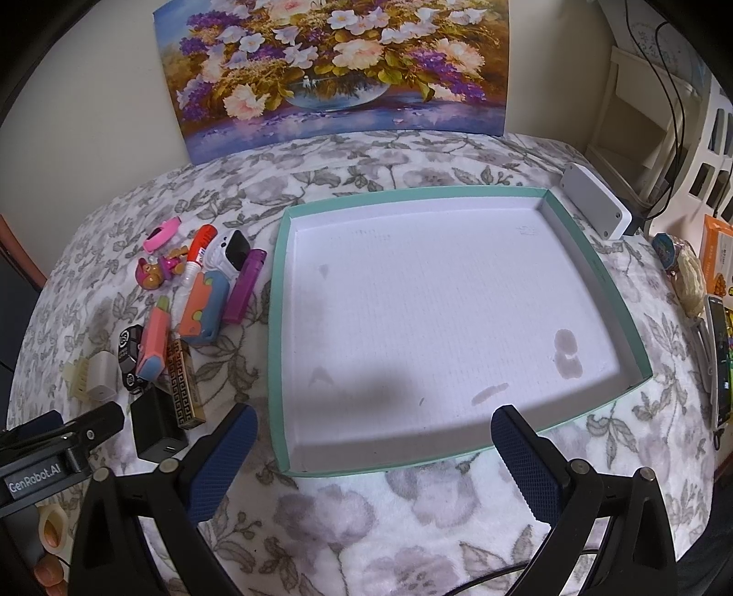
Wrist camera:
Between the spot at (458,148) and the spot at (230,439), the greater distance from the camera belongs to the spot at (458,148).
The range from the camera to the spot at (418,183) is 0.301 meters.
Looking at the spot at (192,138) and the spot at (569,230), the one further back is the spot at (192,138).
Looking through the camera, the spot at (349,356) is about 0.201 meters away.
From the lens, the spot at (157,250) is about 0.285 meters away.
The vector from the spot at (192,138) to the spot at (418,183) has a length of 0.442 meters.
